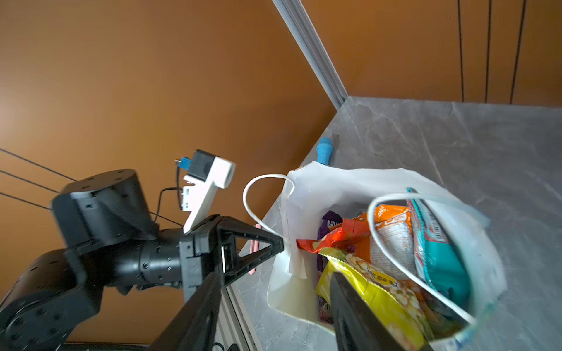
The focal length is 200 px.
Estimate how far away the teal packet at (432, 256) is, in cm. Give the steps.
Physical size ≈ 4.4 cm
Edge pixels: (415, 266), (452, 246)
Size in pixels = √((452 − 415)² + (266 − 246)²) = 42 px
Depth = focal length × physical size / size in pixels = 200 × 4.4 / 42 = 21.0 cm
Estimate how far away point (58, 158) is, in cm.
40.5
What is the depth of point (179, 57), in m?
0.456
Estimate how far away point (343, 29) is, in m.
0.504
